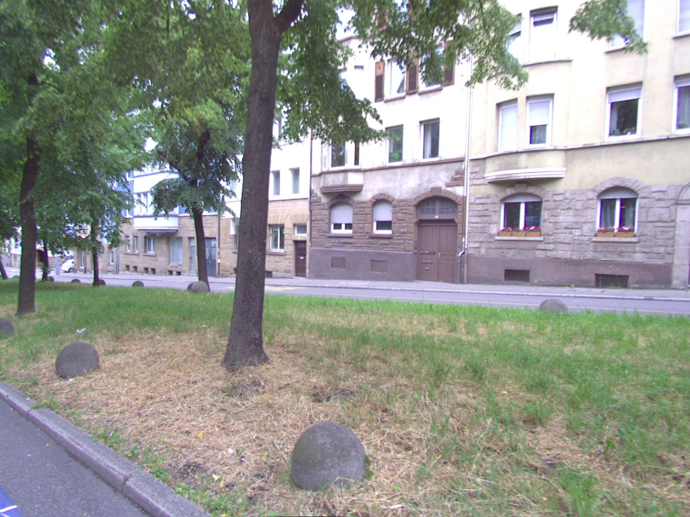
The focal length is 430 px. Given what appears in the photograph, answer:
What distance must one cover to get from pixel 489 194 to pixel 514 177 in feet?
4.21

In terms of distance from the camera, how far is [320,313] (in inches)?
325

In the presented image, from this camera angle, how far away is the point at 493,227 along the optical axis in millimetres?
17887

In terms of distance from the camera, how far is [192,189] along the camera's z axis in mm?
12893

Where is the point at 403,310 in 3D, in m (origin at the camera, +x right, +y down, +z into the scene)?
(1.07, 0.95, 8.10)

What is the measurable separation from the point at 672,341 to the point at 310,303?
20.2ft

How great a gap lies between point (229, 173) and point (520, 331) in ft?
36.9

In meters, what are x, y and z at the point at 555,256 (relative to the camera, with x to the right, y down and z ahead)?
(7.73, -0.08, 16.53)

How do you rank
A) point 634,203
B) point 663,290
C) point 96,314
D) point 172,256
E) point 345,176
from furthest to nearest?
point 172,256 > point 345,176 > point 634,203 > point 663,290 > point 96,314

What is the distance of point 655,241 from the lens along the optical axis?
1480 cm

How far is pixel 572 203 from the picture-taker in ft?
52.9

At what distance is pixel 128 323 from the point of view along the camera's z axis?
7.65 metres

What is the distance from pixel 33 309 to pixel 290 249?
1608 centimetres

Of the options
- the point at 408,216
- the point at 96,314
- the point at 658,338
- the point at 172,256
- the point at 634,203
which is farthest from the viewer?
the point at 172,256

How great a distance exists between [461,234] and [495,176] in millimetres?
2670

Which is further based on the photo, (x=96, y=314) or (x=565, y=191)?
(x=565, y=191)

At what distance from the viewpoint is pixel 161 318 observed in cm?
785

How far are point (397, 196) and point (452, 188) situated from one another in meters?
2.73

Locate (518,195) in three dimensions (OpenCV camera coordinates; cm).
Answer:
(681, -242, 1752)

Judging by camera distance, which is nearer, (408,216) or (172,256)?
(408,216)

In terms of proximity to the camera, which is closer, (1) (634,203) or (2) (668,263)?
(2) (668,263)

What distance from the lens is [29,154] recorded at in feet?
30.7

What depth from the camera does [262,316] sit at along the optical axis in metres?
7.74
